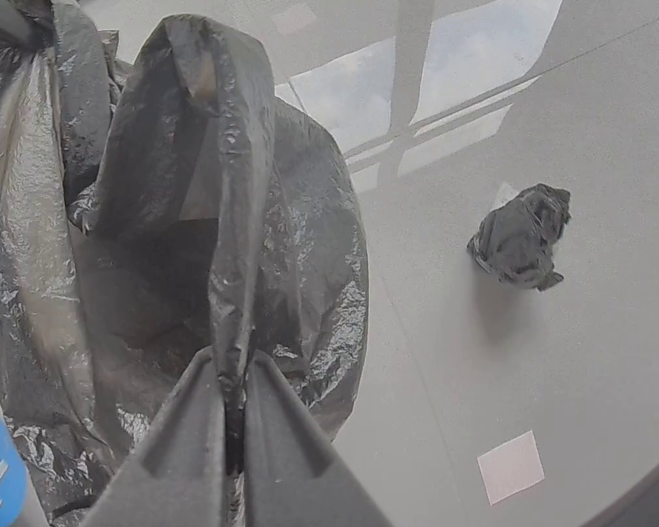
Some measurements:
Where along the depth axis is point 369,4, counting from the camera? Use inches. It's about 21.4 in away.
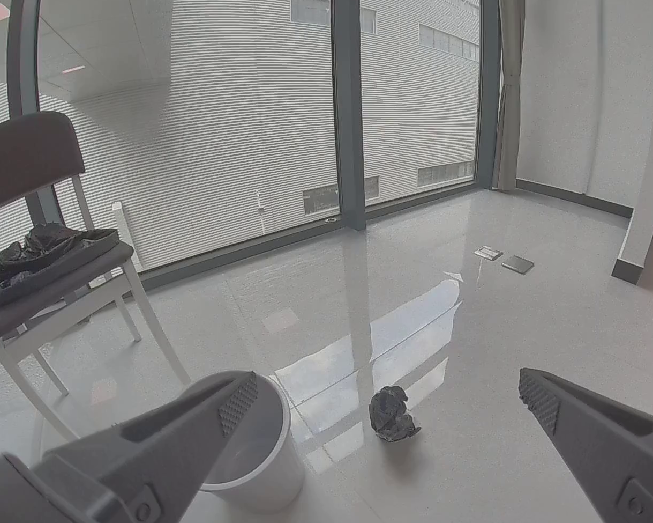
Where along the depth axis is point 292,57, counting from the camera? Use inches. It's about 47.7 in away.
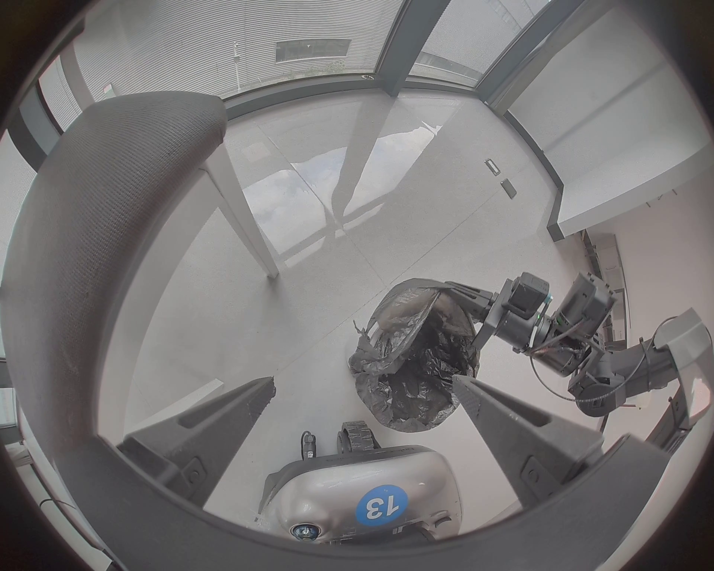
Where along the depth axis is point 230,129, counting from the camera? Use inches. It's about 20.4 in away.
